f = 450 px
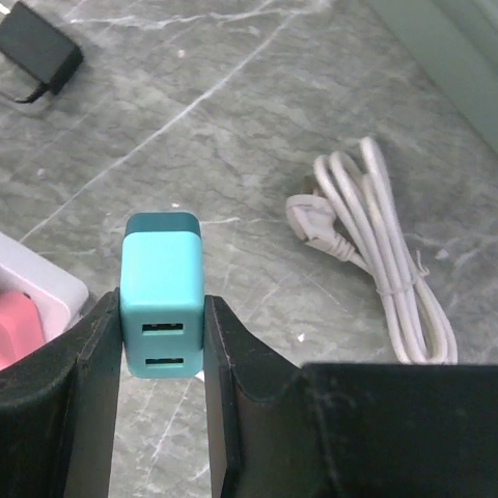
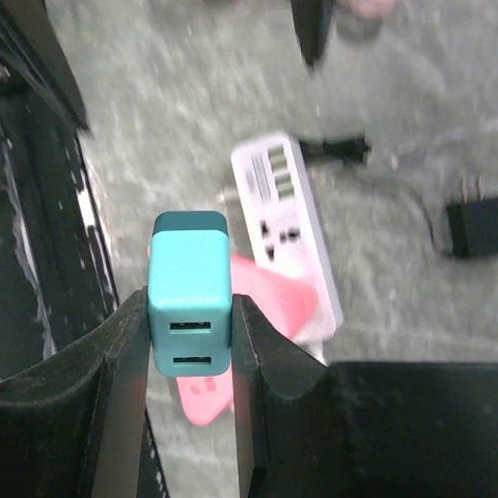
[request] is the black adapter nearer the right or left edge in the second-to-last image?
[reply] Left.
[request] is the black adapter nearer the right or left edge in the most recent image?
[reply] Right.
